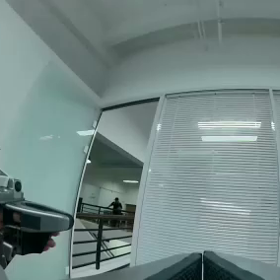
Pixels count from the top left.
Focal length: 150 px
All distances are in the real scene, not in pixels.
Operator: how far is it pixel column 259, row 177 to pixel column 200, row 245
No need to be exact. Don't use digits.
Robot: six hundred thirty-nine millimetres
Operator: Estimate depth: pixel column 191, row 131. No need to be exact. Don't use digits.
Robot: one thousand two hundred three millimetres
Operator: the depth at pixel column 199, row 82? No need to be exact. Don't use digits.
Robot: one thousand three hundred ninety millimetres
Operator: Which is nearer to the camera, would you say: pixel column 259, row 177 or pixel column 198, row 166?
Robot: pixel column 259, row 177
